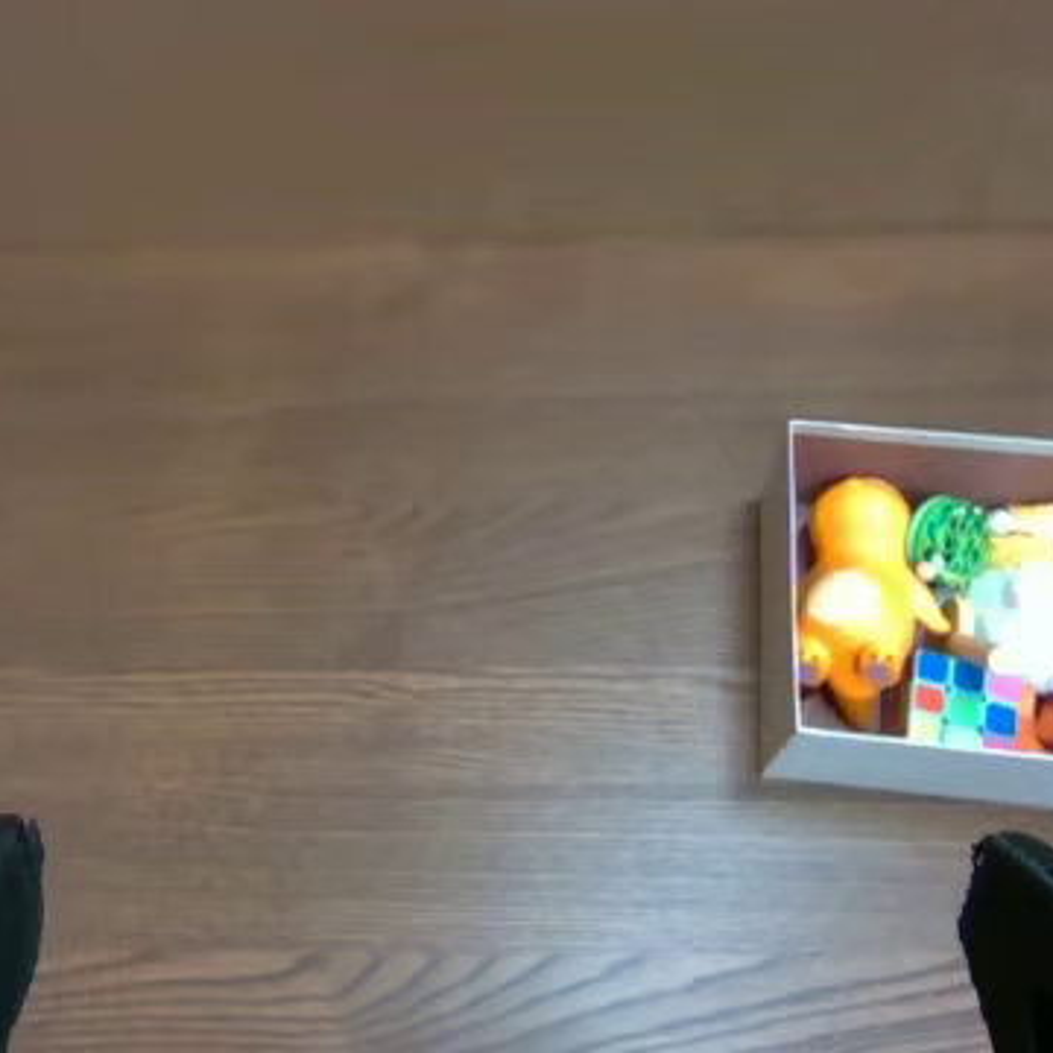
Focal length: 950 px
Would a gripper entering from the left border of the photo reach the colour cube at (963, 700) sooner than one entering from the right border? Answer: No
Suppose the planner flips the frame vertically. Which side, right or left, holds the colour cube at (963, 700)? Answer: Right
Would the horizontal pixel coordinate of the centre be larger than that of the orange toy at (867, 601)? Answer: No
